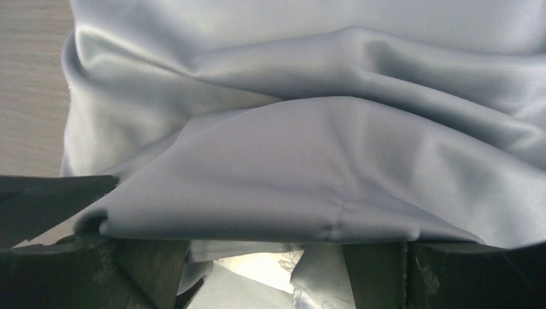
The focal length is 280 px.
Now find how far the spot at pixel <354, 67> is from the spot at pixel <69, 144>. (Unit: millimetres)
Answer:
Straight line: 234 mm.
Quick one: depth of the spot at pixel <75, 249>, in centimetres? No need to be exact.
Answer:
6 cm from the camera.
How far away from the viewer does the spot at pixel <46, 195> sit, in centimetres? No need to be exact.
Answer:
15 cm, roughly.
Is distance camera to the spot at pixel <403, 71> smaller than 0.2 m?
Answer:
Yes
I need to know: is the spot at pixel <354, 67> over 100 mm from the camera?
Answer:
Yes
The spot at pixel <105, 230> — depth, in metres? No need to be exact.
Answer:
I'd estimate 0.08 m.
